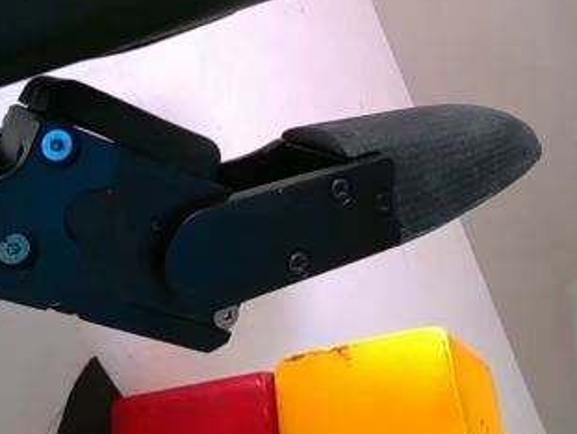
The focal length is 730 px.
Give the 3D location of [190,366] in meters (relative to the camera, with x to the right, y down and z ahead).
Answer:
(-0.033, 0.049, 0.244)

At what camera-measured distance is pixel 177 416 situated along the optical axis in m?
0.190

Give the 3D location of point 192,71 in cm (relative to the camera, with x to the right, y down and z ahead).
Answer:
(-4.2, -6.4, 31.2)

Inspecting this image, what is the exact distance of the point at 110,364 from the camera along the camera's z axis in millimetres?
209

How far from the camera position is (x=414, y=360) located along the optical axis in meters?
0.174

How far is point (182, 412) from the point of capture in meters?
0.189

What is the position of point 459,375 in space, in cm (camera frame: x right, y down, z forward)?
(3.9, 3.6, 17.4)

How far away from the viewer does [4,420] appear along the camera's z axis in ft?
0.560

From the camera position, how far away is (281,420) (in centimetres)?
18.1

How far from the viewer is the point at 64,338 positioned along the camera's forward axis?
19.5 cm

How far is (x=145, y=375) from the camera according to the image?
8.75 inches

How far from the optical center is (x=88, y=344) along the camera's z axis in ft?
0.666
